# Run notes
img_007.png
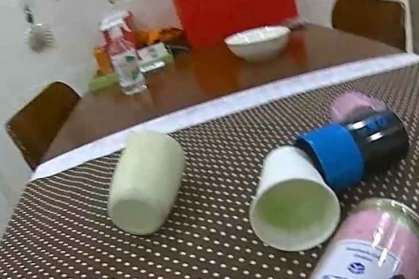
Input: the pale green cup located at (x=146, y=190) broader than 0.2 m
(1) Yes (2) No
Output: 2
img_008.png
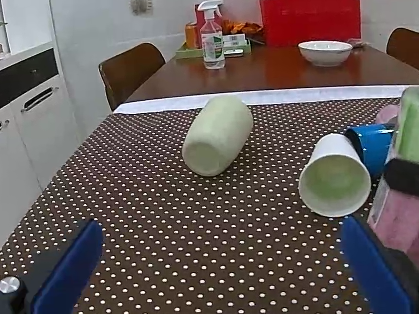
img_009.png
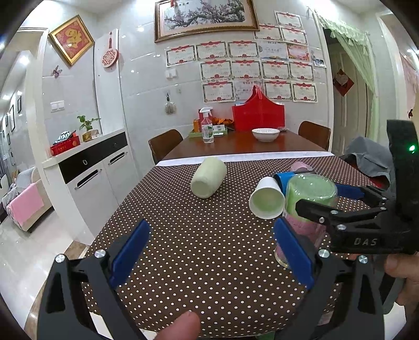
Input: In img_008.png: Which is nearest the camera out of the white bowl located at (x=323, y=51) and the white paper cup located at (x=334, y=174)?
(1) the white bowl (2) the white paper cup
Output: 2
